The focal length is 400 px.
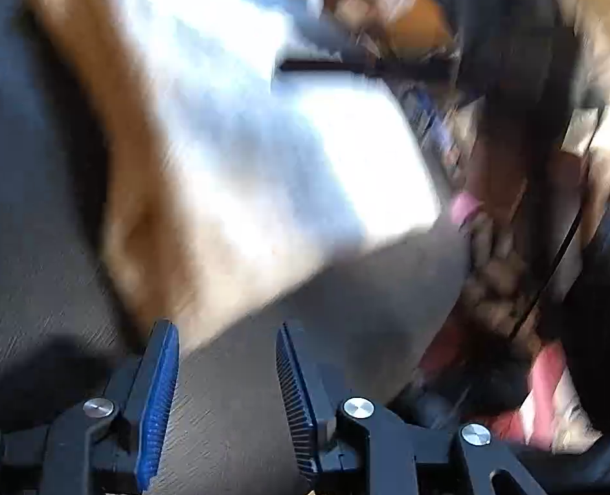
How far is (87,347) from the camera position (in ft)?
0.431

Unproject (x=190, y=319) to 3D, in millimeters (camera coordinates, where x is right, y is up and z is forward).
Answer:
(-47, -31, 160)

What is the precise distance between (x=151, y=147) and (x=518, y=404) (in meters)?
1.090

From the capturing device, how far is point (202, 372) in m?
0.172

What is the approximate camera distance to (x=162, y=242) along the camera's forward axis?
0.162 metres

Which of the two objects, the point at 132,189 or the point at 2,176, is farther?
the point at 132,189

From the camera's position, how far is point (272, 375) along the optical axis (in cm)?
20.8

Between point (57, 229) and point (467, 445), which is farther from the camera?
point (57, 229)

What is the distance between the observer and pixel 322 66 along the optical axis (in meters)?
0.200

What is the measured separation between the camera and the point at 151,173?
165 mm

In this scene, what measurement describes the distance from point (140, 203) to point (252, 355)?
0.317 ft

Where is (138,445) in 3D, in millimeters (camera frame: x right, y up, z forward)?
(-30, -39, 66)

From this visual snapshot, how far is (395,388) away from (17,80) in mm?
342

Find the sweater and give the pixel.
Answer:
[231, 136]

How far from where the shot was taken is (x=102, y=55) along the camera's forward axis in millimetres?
167

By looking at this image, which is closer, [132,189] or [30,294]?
[30,294]

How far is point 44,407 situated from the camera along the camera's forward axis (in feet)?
0.357

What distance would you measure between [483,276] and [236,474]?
0.947 metres
